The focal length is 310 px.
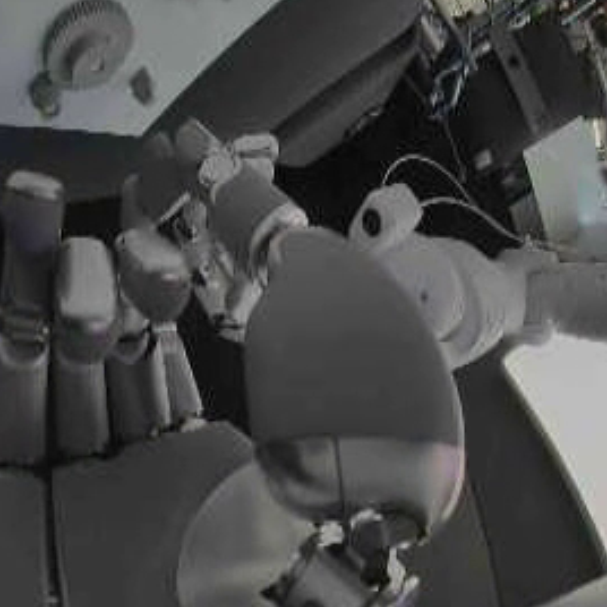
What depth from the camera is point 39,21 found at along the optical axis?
3.47 inches

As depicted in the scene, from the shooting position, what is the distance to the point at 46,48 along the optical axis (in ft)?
0.35

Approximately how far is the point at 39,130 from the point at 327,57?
45.1 centimetres

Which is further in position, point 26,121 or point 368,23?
point 368,23

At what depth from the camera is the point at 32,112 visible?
0.447 ft

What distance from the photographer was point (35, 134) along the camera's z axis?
0.16 metres

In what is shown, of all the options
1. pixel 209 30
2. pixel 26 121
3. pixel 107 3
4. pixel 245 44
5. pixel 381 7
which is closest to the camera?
pixel 107 3

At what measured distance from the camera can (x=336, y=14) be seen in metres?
0.33

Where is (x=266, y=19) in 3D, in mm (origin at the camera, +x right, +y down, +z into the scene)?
(-23, -226, 252)

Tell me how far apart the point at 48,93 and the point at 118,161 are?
205 mm

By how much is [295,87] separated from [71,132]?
0.41 metres

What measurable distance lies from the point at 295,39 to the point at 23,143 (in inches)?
12.94

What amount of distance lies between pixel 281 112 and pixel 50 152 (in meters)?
0.49

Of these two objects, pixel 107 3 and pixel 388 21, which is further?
pixel 388 21

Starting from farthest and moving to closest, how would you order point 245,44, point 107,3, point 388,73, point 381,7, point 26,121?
point 388,73 > point 381,7 > point 245,44 > point 26,121 > point 107,3

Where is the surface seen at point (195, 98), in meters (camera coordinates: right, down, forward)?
(-0.118, -0.194, 0.309)

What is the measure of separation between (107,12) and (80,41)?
0.070 feet

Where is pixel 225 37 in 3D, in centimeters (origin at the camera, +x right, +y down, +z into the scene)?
(-6.1, -19.8, 23.3)

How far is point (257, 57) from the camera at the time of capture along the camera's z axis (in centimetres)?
31.6

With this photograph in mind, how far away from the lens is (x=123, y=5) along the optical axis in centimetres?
12.5

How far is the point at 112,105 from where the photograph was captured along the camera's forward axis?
0.671 feet

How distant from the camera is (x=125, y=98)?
21.1 cm
